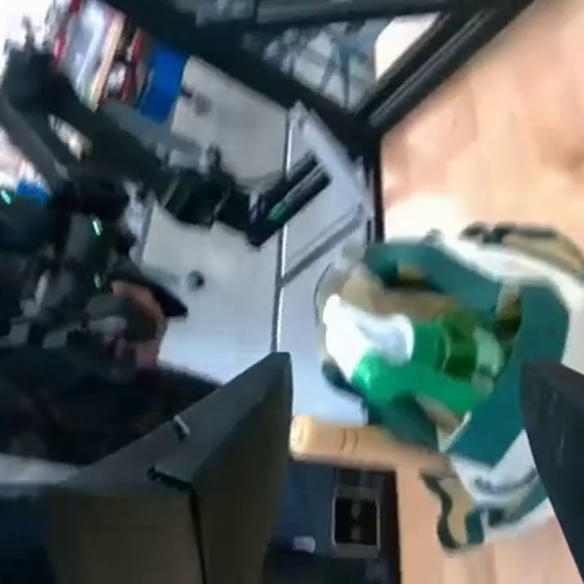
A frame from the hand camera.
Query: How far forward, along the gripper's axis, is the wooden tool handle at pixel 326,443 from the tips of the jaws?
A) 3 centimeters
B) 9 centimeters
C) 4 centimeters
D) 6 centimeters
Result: B
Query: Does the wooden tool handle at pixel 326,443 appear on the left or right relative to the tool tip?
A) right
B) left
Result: B
